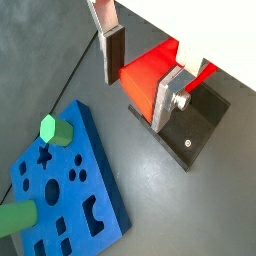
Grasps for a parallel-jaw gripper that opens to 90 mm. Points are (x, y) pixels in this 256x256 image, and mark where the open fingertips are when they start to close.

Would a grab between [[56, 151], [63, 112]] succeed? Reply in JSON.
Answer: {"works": true}

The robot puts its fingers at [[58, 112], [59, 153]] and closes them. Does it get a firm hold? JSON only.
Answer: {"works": true}

